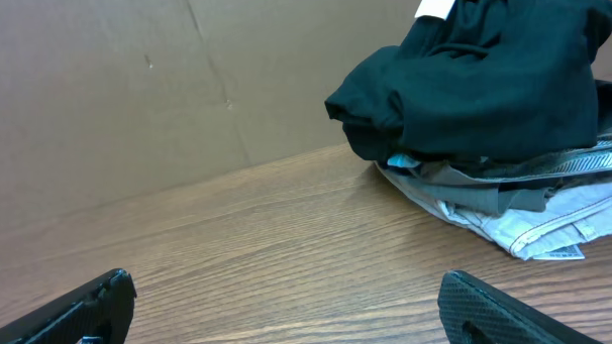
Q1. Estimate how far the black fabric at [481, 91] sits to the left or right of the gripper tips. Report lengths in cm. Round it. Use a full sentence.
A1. The TCP must translate sideways to align with the black fabric at [481, 91], by 15 cm right.

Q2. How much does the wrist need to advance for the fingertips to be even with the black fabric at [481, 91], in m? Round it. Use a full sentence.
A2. Depth-wise, along the approach, the black fabric at [481, 91] lies in front of the fingers by 0.18 m.

